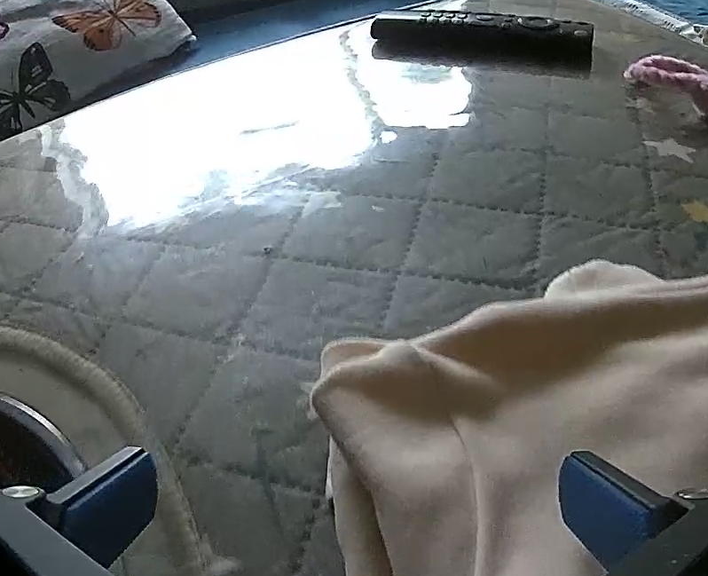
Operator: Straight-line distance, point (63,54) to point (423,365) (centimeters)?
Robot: 132.3 cm
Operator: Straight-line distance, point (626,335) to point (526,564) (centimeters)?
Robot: 8.8 cm
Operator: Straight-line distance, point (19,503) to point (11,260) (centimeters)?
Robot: 26.4 cm
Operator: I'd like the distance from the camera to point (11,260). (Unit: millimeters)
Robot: 317 mm
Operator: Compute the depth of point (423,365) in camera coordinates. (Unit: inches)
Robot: 7.7 in
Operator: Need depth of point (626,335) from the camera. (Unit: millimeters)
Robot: 201 mm
